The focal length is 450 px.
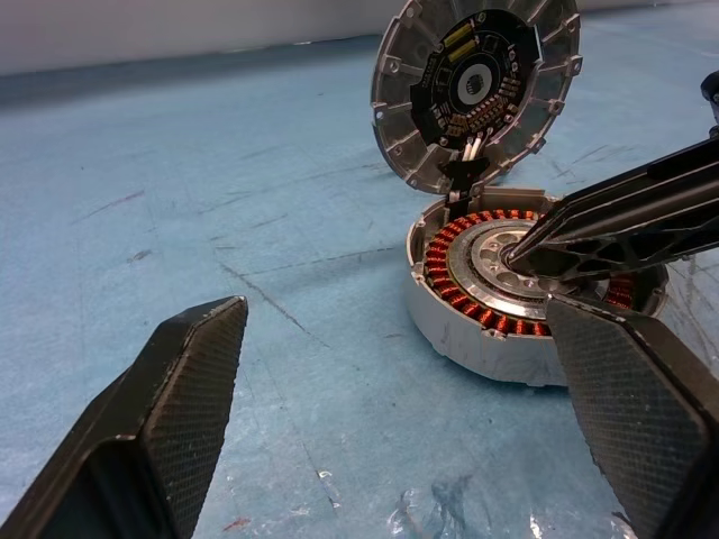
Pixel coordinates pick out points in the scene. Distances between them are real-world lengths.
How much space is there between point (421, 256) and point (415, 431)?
0.069 m

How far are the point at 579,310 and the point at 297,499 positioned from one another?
9.6 cm

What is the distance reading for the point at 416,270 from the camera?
163mm

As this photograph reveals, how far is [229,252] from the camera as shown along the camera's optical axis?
0.734ft

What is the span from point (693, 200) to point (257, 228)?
189 millimetres

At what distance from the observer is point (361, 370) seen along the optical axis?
0.166m

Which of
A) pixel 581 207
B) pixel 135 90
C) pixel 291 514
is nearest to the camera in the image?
pixel 291 514

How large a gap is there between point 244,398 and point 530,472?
9.8 centimetres

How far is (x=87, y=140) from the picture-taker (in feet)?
1.086

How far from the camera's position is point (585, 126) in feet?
1.097

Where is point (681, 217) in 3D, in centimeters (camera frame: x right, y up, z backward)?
(9.0, 1.5, -12.2)

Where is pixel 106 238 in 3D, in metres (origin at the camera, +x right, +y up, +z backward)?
(-0.135, 0.017, -0.234)

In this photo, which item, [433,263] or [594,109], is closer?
[433,263]

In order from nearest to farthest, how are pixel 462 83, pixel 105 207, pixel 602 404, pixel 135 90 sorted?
1. pixel 602 404
2. pixel 462 83
3. pixel 105 207
4. pixel 135 90

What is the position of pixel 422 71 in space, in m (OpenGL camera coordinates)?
(0.023, 0.074, -0.162)

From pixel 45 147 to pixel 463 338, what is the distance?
0.339 meters

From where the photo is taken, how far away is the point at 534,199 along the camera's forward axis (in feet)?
0.651

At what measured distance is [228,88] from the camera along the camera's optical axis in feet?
1.362

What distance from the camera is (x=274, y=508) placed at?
128mm

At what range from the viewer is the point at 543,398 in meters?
0.155

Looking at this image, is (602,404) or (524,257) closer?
(602,404)

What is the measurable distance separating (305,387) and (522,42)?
0.156 meters

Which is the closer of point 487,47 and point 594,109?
point 487,47
